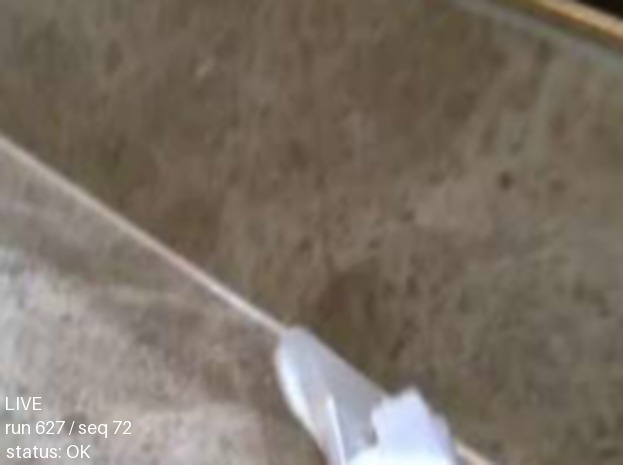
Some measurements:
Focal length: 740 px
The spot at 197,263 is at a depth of 13.6 in.
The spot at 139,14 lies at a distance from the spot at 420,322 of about 6.3 in.
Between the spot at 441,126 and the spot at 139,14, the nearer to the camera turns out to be the spot at 441,126.
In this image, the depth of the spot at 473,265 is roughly 10.7 in.
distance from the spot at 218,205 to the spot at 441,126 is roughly 4.3 in
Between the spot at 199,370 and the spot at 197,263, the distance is 2.3 in.
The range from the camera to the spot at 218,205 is 13.1 in.
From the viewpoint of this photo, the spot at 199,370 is 11.6 in away.
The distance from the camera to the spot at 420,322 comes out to 11.3 in.
